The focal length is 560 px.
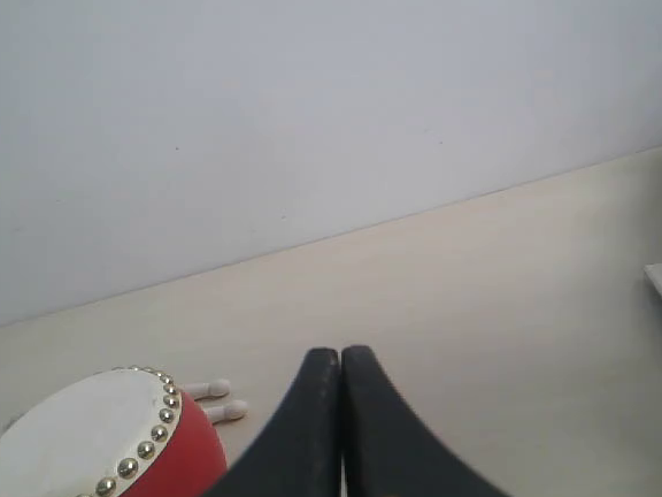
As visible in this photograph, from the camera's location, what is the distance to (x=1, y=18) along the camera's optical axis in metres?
0.55

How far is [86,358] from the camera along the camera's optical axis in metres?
0.61

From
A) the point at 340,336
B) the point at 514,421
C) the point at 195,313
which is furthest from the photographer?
the point at 195,313

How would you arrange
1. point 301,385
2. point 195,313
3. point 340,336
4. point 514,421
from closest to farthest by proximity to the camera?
point 301,385 < point 514,421 < point 340,336 < point 195,313

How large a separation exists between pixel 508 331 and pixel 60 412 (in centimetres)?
32.0

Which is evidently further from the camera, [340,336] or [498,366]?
[340,336]

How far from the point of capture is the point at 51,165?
2.072 ft

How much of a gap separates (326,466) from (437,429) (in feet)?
1.07

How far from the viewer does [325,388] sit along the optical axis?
98 millimetres

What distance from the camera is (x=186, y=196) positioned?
661mm

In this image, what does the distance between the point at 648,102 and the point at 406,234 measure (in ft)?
1.00

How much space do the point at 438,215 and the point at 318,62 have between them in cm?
22.4

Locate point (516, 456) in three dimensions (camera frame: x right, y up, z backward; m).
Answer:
(0.112, -0.125, -0.349)

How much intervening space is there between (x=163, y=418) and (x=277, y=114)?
39.2cm

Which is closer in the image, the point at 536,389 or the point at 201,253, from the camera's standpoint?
the point at 536,389

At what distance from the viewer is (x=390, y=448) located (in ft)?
0.26

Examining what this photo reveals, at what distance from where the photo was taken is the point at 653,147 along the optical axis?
2.202 ft

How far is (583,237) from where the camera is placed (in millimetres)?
544

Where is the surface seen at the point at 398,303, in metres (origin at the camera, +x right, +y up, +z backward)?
(0.063, -0.051, -0.530)

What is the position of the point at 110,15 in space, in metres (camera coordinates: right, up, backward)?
(-0.214, 0.227, -0.550)

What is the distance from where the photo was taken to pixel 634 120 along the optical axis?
64.5 centimetres

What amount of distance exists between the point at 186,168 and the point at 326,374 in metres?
0.57

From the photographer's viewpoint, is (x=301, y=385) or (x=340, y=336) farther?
(x=340, y=336)
